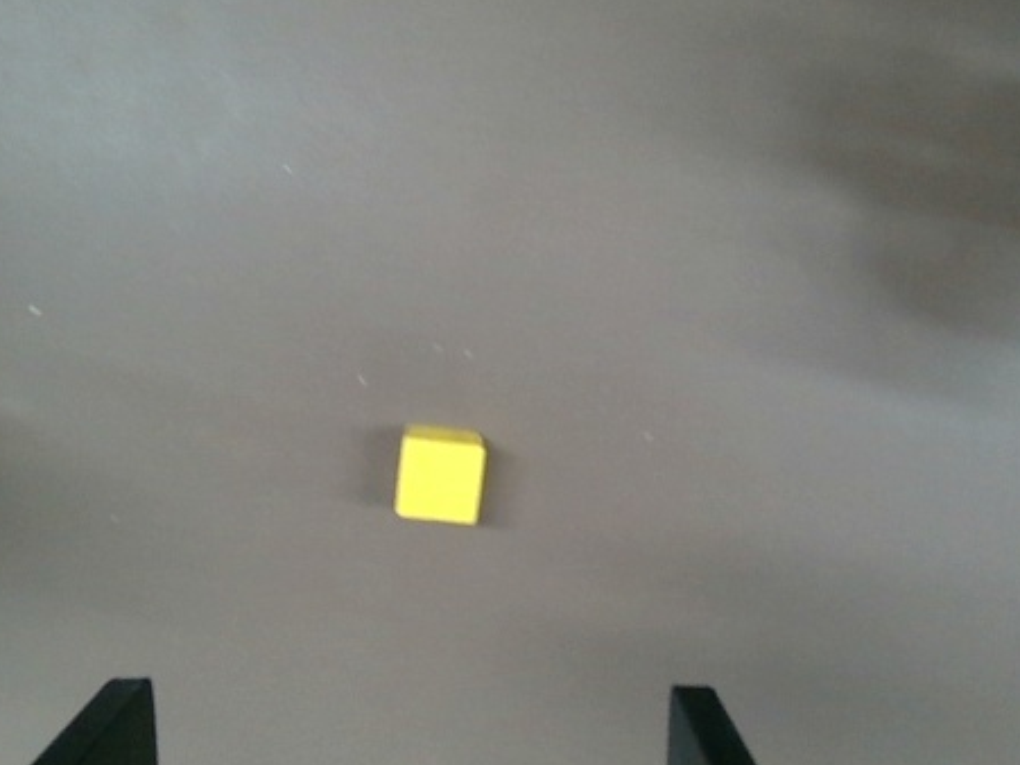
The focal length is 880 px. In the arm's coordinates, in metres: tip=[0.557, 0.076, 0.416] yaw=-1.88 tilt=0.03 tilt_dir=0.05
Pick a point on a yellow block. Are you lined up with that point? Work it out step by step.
Yellow block: at (439, 469)
Spot straight below the gripper: (462, 420)
Offset right in the image ≈ -0.014 m
Offset up in the image ≈ -0.023 m
Image right, in the arm's axes = (cos(yaw), sin(yaw)) = (cos(-1.88), sin(-1.88)) = (-0.304, -0.953)
Image up, in the arm's axes = (-sin(yaw), cos(yaw)) = (0.953, -0.304)
Move = offset right × image right + offset up × image up = -0.014 × (-0.304, -0.953) + (-0.023) × (0.953, -0.304) = (-0.018, 0.020) m
Target = tip + move = (0.557, 0.076) + (-0.018, 0.020) = (0.539, 0.096) m
Length of the move = √((-0.018)² + 0.020²) = 0.027 m
Lined up (within 0.02 m)? 0.027 ≥ 0.02, so no
